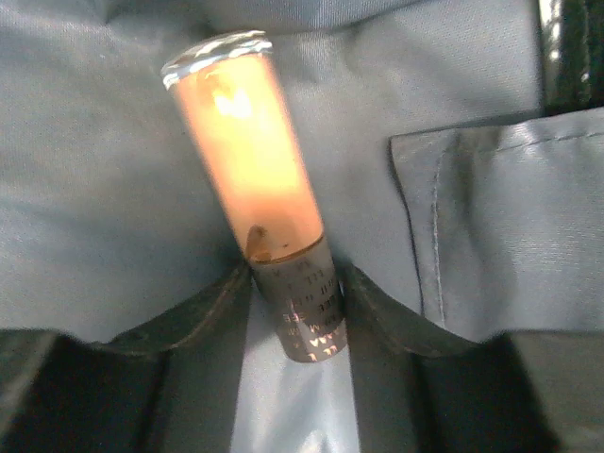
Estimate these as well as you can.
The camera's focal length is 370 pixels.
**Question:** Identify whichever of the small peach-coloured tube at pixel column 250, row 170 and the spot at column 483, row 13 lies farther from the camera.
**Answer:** the small peach-coloured tube at pixel column 250, row 170

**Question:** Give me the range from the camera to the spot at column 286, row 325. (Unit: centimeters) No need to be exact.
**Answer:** ~13 centimeters

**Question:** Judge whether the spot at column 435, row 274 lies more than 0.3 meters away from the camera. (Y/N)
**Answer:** N

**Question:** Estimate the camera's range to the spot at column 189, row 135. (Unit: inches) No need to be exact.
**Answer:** ~5 inches

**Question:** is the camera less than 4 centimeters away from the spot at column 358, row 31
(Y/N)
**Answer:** N

